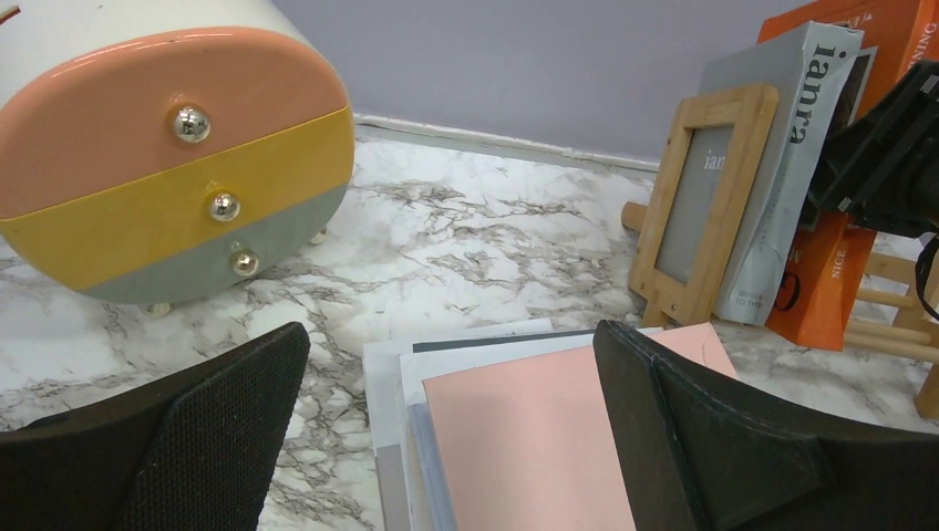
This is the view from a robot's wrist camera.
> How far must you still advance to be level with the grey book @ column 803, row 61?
252 mm.
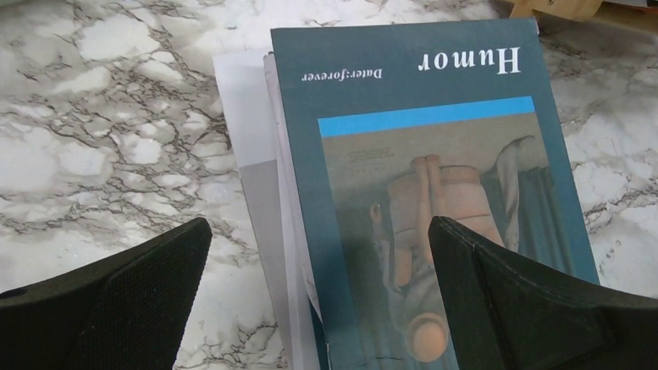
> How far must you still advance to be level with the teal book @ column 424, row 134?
72 mm.
